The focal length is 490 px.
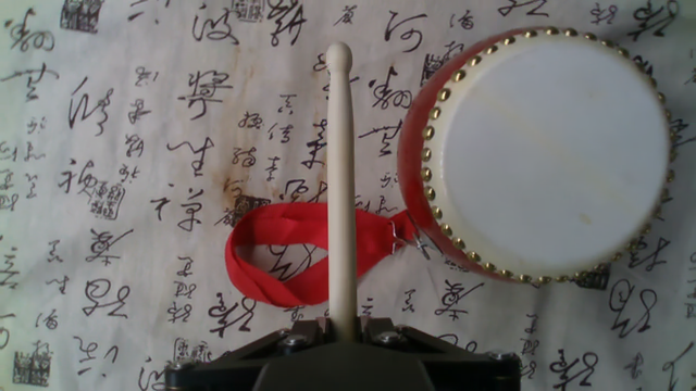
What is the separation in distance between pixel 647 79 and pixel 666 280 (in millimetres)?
209

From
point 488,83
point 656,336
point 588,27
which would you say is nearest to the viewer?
point 488,83

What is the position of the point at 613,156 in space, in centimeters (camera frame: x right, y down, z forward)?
(16.3, -2.1, 30.7)

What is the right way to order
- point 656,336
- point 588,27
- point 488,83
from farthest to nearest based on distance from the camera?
point 656,336 > point 588,27 > point 488,83

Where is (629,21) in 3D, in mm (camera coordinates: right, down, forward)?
(225, -138, 401)

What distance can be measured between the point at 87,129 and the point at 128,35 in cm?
8.7

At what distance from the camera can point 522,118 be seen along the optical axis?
0.304m

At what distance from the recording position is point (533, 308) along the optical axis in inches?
16.74

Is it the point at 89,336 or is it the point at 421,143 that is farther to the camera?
the point at 89,336

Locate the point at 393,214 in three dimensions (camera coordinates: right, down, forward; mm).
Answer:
(36, 21, 424)

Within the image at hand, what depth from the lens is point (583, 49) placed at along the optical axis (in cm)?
30.5

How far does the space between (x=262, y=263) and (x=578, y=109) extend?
0.271 metres

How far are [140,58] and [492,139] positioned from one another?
29.6 cm

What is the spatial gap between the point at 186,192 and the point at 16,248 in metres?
0.151

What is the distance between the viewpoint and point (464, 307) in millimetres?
427

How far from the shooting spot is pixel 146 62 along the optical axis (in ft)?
1.358

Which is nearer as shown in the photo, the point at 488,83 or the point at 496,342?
the point at 488,83

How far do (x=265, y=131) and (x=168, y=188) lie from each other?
96 mm

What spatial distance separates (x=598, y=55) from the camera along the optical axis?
0.305 metres

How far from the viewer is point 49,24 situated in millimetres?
409

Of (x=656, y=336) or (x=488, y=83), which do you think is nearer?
(x=488, y=83)

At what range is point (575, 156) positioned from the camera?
1.003 feet

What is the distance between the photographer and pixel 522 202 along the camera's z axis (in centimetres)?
30.7
